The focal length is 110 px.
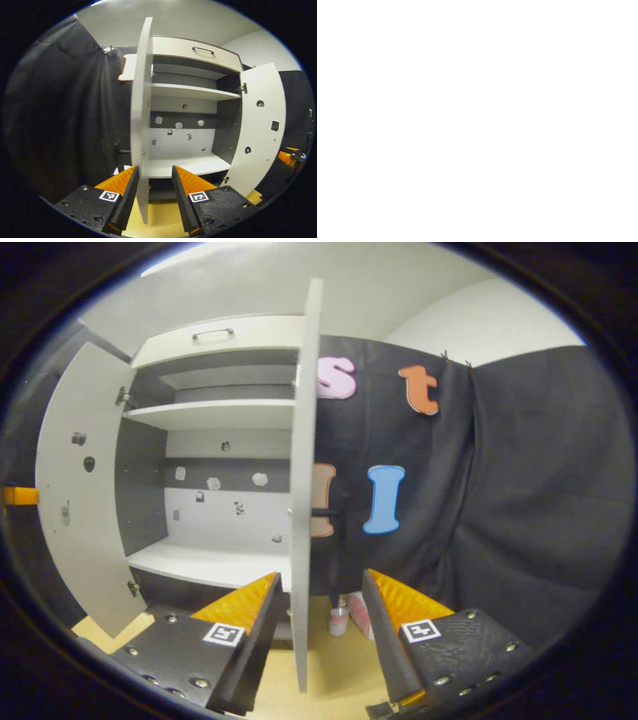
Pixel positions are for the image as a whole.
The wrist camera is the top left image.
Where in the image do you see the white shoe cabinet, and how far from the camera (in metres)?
[196,51], 0.370 metres

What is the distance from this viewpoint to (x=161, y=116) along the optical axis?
714 millimetres

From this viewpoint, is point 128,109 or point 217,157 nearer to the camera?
point 217,157

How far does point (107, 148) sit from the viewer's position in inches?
32.76

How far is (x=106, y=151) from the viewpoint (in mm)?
834

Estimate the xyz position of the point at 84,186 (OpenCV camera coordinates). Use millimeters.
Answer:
(-66, 68, 57)

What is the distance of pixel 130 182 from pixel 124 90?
2.688 feet

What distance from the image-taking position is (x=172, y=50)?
368 mm

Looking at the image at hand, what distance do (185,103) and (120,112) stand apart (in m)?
0.51

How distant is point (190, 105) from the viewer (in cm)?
69.3

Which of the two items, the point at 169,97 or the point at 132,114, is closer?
the point at 132,114

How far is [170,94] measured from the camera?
0.60m

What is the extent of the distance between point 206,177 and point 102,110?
1021 millimetres

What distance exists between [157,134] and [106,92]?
1.903 ft

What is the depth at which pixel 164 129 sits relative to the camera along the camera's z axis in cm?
72.6

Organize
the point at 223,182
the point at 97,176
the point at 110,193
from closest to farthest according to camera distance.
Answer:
1. the point at 110,193
2. the point at 223,182
3. the point at 97,176

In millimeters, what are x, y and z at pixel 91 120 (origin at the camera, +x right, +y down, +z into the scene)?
(-523, 8, 699)

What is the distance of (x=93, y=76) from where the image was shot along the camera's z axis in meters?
0.67
